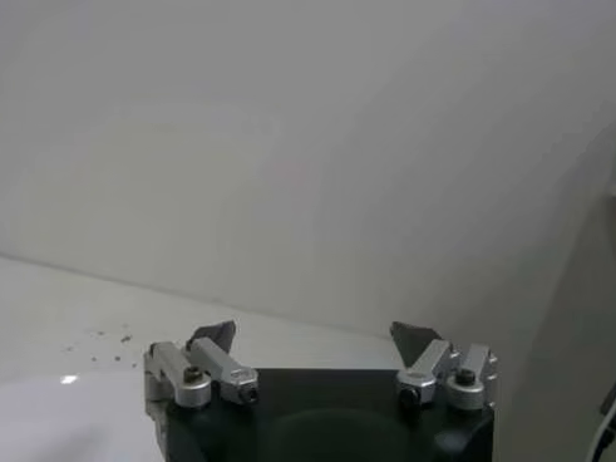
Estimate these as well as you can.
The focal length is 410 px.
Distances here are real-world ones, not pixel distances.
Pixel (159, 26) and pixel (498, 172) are 48.7 cm apart.
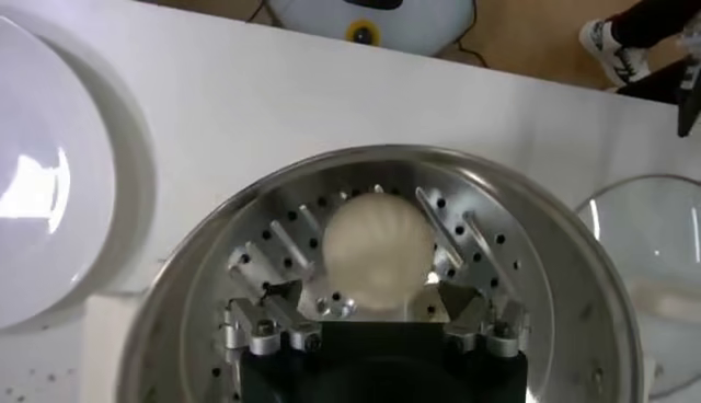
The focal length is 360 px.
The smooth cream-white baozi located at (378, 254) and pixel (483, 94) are 27.8 cm apart.
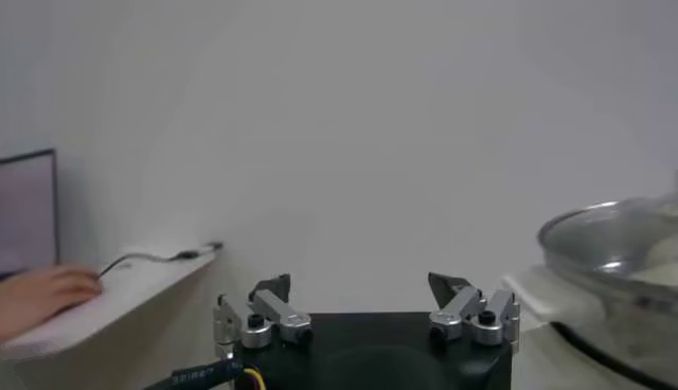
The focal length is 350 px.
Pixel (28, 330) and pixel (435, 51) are 68.6 cm apart.
